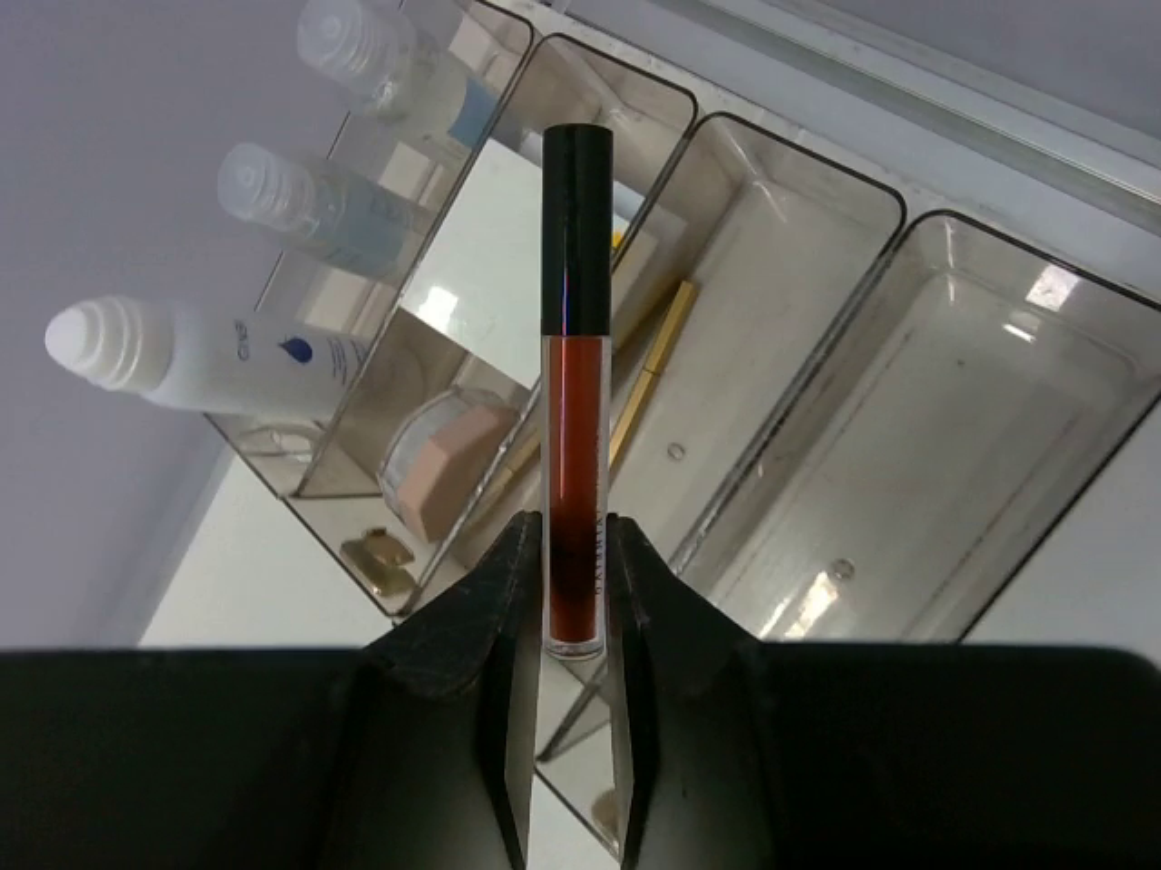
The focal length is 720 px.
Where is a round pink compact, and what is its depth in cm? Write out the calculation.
Pixel: (441, 457)
Opposite edges: (399, 520), (479, 388)
Size in the image = √((479 - 399)² + (520 - 388)²) = 154 px
Actual size ≈ 6.4 cm
Depth = focal length × actual size / size in the image = 720 × 6.4 / 154 = 29.9 cm
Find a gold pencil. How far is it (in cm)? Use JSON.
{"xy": [650, 363], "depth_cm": 30.5}
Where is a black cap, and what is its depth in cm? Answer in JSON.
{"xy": [577, 236], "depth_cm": 13.0}
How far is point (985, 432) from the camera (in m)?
0.247
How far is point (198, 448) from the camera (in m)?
0.452
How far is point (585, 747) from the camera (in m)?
0.275
